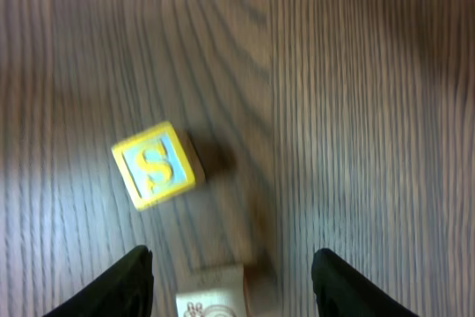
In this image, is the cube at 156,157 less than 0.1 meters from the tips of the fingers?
yes
